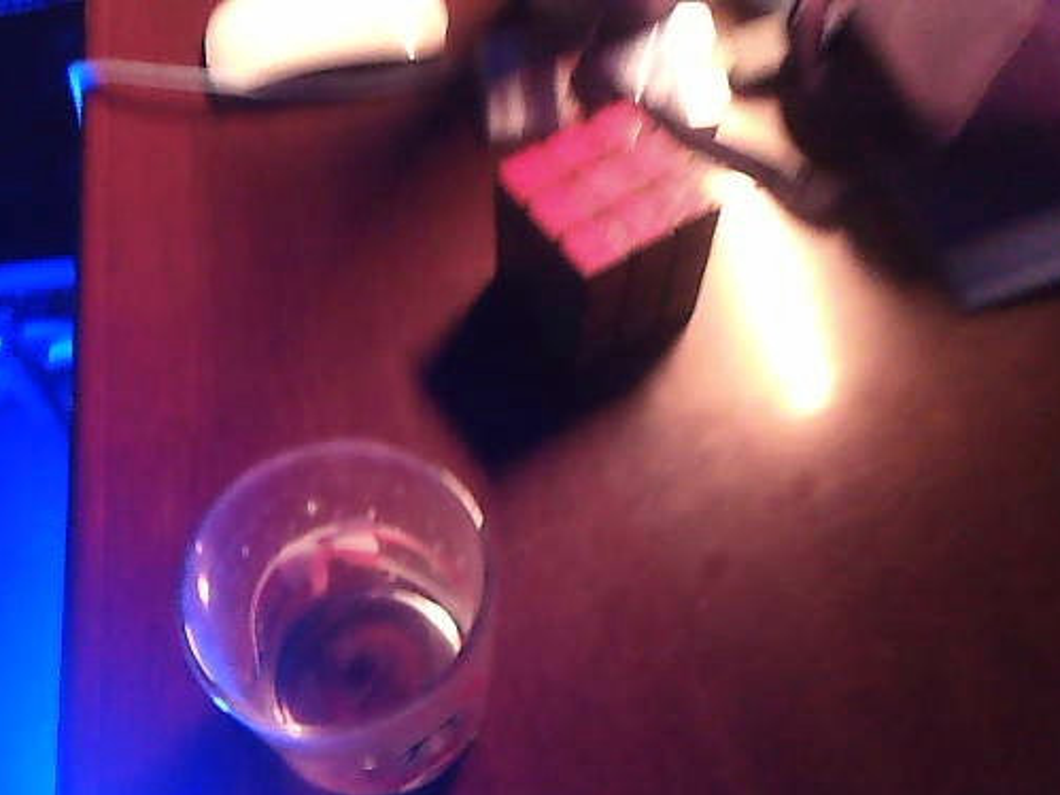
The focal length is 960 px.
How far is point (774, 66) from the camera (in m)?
0.423
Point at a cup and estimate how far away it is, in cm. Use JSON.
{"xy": [336, 572], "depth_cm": 30.4}
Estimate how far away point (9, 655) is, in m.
1.164
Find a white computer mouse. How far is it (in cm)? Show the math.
Pixel: (262, 43)
Edges: (204, 46), (442, 46)
Span in pixels = 442 - 204 = 238 px
Real span ~ 11.2 cm
Depth = focal length * real span / span in pixels = 960 * 11.2 / 238 = 45.2 cm
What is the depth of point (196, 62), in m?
0.463
